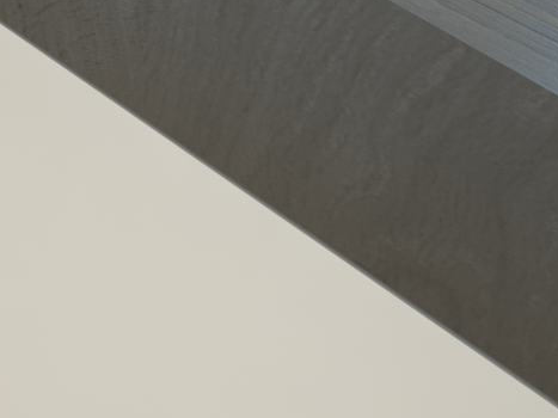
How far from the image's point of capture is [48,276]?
210 millimetres

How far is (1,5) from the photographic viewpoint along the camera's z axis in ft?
0.63

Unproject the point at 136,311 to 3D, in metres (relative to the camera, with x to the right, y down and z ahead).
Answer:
(-0.03, 0.02, 0.20)

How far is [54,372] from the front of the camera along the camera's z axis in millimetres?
220

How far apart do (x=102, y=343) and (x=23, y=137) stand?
0.14ft

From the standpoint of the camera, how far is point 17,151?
202 mm

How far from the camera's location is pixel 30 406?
0.75 ft

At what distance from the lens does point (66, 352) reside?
0.22m

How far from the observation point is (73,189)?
197mm

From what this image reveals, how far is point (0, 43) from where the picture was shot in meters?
0.19

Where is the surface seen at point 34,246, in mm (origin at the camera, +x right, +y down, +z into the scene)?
(-49, 8, 209)

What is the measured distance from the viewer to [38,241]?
0.21m

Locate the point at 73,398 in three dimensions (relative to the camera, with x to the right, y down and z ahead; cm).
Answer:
(-4, 4, 22)
